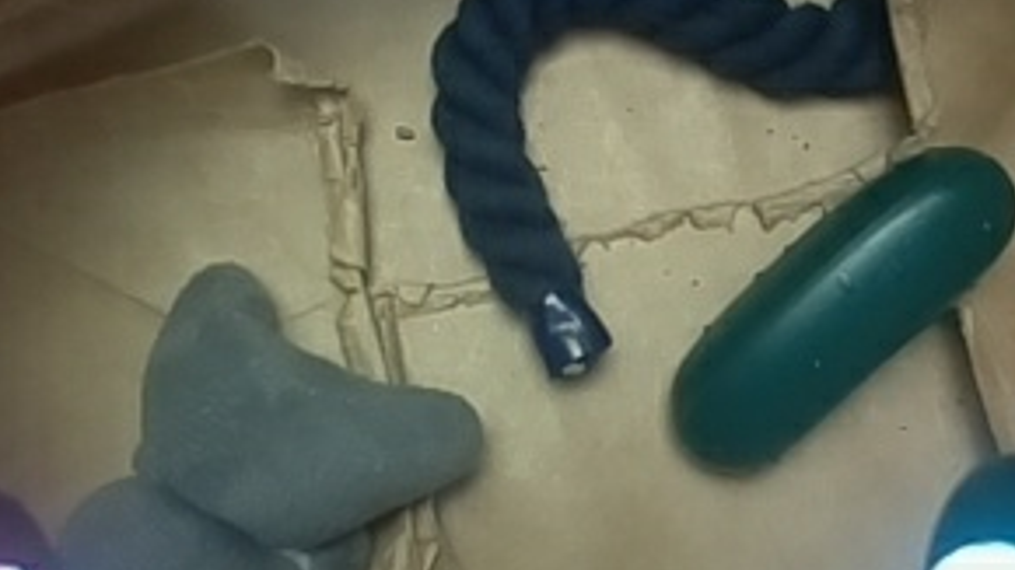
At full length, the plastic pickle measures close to 0.07 metres.
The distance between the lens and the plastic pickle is 0.19 metres.
